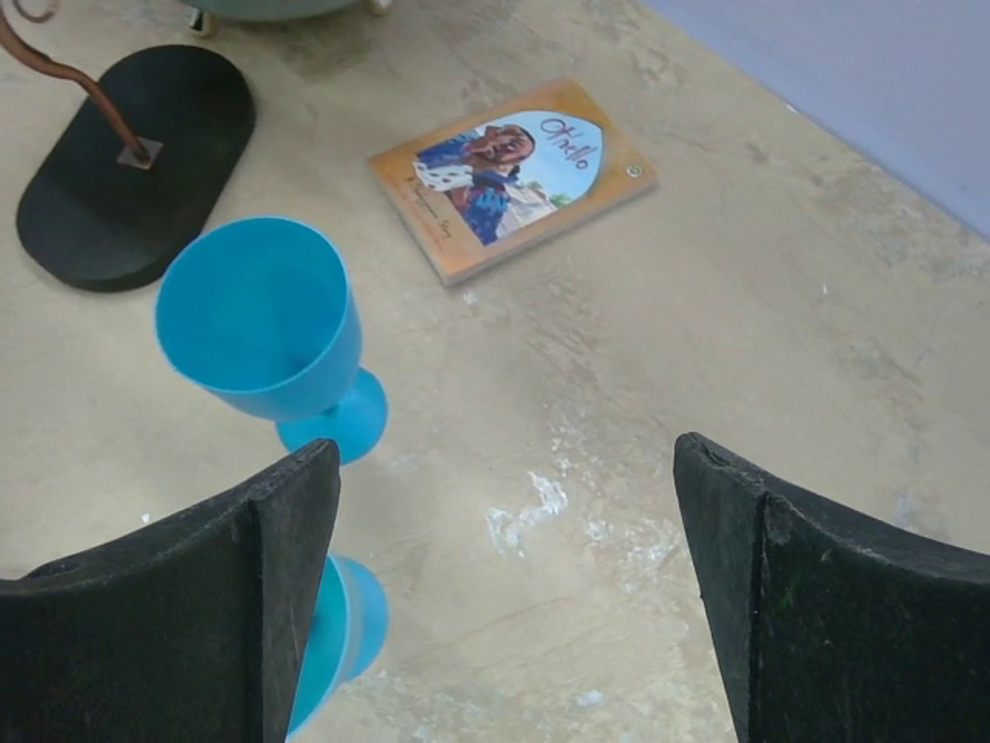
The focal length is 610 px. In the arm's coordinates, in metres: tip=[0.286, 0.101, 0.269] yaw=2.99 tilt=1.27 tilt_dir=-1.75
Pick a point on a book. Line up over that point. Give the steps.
Book: at (506, 177)
Going straight down, the gripper lands at: (469, 551)
Offset right in the image ~ 0.023 m
Offset up in the image ~ 0.286 m
Image right, in the arm's axes = (cos(yaw), sin(yaw)) = (cos(2.99), sin(2.99)) = (-0.989, 0.151)
Image up, in the arm's axes = (-sin(yaw), cos(yaw)) = (-0.151, -0.989)
Move = offset right * image right + offset up * image up = 0.023 * (-0.989, 0.151) + 0.286 * (-0.151, -0.989) = (-0.066, -0.279) m
Goal = tip + move = (0.286, 0.101) + (-0.066, -0.279) = (0.220, -0.178) m
Distance to move = sqrt((-0.066)**2 + (-0.279)**2) = 0.287 m
Already lined up (within 0.02 m)? 0.287 >= 0.02, so no
